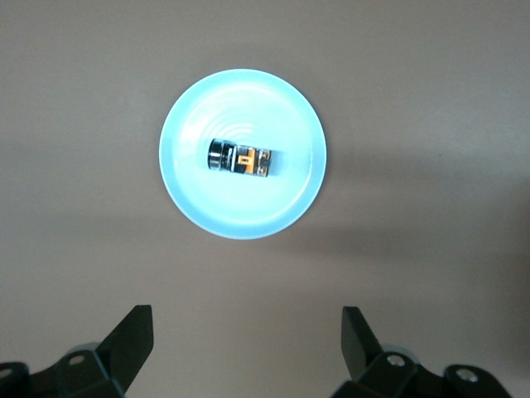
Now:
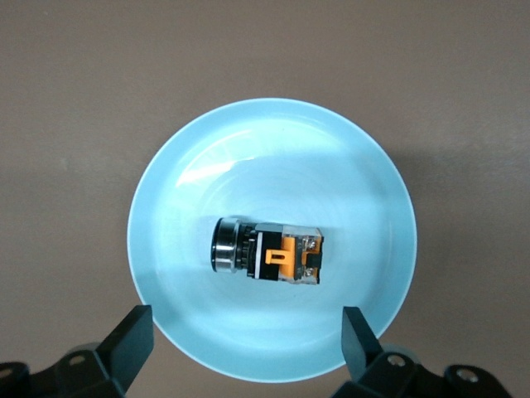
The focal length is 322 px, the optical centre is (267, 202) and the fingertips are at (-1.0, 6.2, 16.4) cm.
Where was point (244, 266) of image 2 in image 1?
[226, 166]
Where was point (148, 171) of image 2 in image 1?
[174, 108]
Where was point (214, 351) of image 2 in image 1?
[207, 215]
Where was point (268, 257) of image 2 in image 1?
[239, 159]
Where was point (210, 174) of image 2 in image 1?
[210, 113]
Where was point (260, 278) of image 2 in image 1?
[234, 171]
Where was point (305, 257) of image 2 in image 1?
[260, 161]
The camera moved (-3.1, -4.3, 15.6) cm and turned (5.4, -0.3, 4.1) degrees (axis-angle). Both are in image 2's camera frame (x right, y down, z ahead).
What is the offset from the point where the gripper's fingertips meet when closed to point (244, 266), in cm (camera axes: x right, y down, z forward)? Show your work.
Same point in image 1: (226, 166)
Lens distortion: small
Corrected for the turn = (226, 166) rotated by (-5.4, 0.3, -4.1) degrees = (227, 199)
Shift in y = 199 - 266 = -67 px
Pixels from centre = 199 - 202 = -3 px
Depth = (focal length * move down - pixels from centre * move ahead) / shift = (322 * (-4.3) - (-3) * 15.6) / (-67) = (-1384.6 - (-46.8)) / (-67) = -1337.8 / (-67) = 20.0 cm
Right of the camera = (x - centre x) * depth / focal length = (244 - 267) * 20.0 / 322 = -1.4 cm
Down from the camera = (y - centre y) * depth / focal length = (266 - 202) * 20.0 / 322 = 4.0 cm
Offset = (right, down, depth) - fingertips = (-1.4, 4.0, 20.0) - (-1.0, 6.2, 16.4) = (-0.4, -2.2, 3.6) cm
Between the fingers? no
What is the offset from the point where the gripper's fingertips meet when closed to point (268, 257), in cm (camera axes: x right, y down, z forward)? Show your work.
Same point in image 1: (239, 159)
Lens distortion: small
Corrected for the turn = (239, 159) rotated by (-5.4, 0.3, -4.1) degrees = (239, 192)
Shift in y = 192 - 257 = -65 px
Pixels from centre = 192 - 202 = -10 px
Depth = (focal length * move down - pixels from centre * move ahead) / shift = (322 * (-4.3) - (-10) * 15.6) / (-65) = (-1384.6 - (-156)) / (-65) = -1228.6 / (-65) = 18.9 cm
Right of the camera = (x - centre x) * depth / focal length = (268 - 267) * 18.9 / 322 = 0.1 cm
Down from the camera = (y - centre y) * depth / focal length = (257 - 202) * 18.9 / 322 = 3.2 cm
Offset = (right, down, depth) - fingertips = (0.1, 3.2, 18.9) - (-1.0, 6.2, 16.4) = (1.1, -3.0, 2.5) cm
Between the fingers? no
